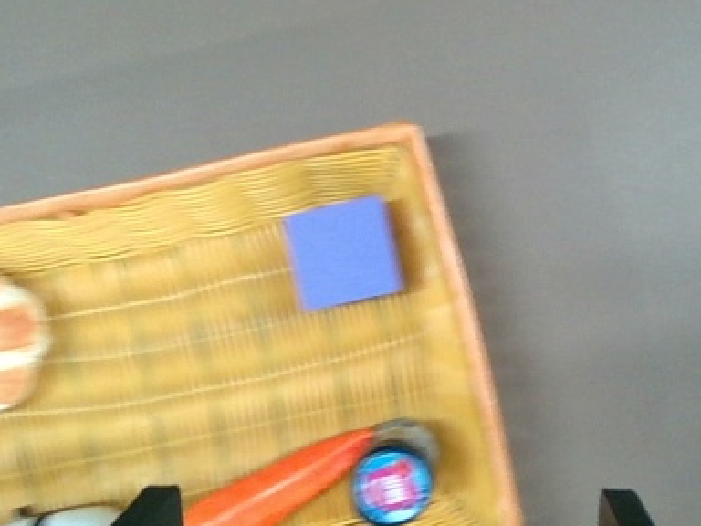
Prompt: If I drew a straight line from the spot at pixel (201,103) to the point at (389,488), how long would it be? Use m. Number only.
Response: 0.297

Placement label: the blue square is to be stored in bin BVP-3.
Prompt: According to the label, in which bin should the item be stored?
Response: Bin BVP-3

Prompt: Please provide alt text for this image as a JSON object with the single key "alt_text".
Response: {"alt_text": "A view from above of a yellow woven basket holding several small objects on a grey surface."}

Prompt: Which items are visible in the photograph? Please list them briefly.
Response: Woven basket, blue square, orange carrot-like object, small round container, partly visible pink-and-white item, whitish object at the bottom edge, black gripper tips

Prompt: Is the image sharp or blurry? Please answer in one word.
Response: Blurry

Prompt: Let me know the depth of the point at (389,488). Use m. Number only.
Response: 0.408

